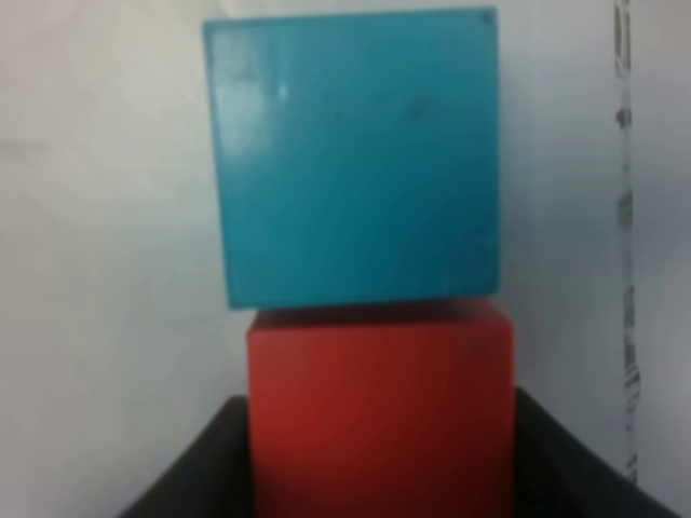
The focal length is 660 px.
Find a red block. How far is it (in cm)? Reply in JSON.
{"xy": [378, 410], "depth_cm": 10.0}
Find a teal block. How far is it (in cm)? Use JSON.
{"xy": [356, 157], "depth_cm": 8.8}
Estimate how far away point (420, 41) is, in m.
0.086
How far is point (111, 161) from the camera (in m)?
0.125
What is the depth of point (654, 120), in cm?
12.9
